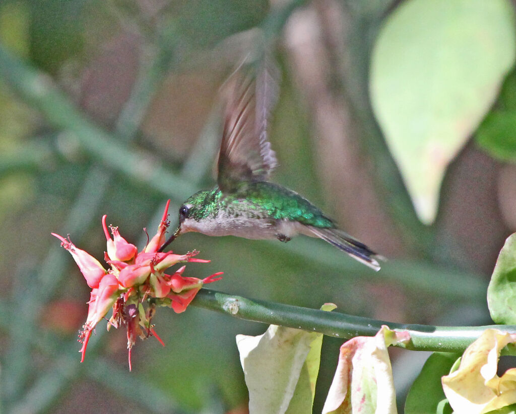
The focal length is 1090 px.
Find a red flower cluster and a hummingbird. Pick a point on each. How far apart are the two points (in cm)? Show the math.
Red flower cluster: at (134, 283), depth ≈ 36.0 cm
Hummingbird: at (251, 177), depth ≈ 47.8 cm
Offset in the image plane ≈ 5.4 cm
Depth offset = 47.8 - 36.0 = 11.8 cm
Total distance = √(offset in the image plane² + depth offset²) = √(5.4² + 11.8²) = 13.0 cm
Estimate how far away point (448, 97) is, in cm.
38.5
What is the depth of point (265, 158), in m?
0.473
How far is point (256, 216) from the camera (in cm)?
48.8
